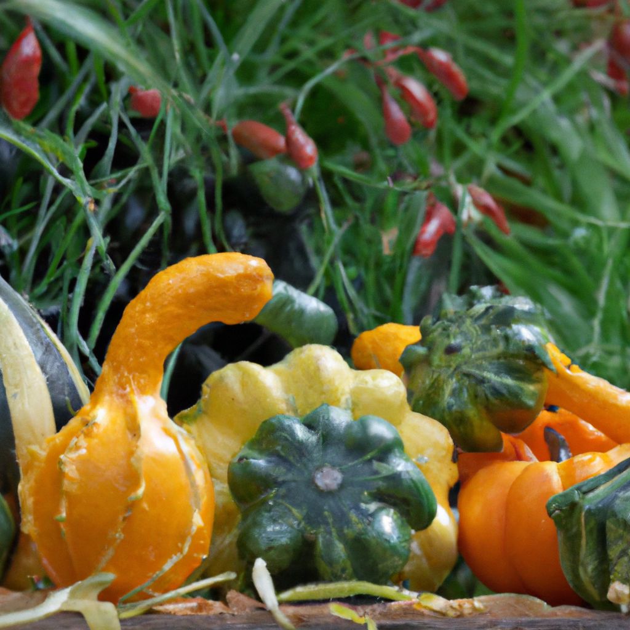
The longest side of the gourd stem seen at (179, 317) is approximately 9.1 centimetres.
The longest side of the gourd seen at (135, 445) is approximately 14.6 centimetres.
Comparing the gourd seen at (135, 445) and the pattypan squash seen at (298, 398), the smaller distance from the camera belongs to the gourd.
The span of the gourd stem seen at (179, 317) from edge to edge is 2.8 centimetres.
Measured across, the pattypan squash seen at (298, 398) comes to 12.3 centimetres.
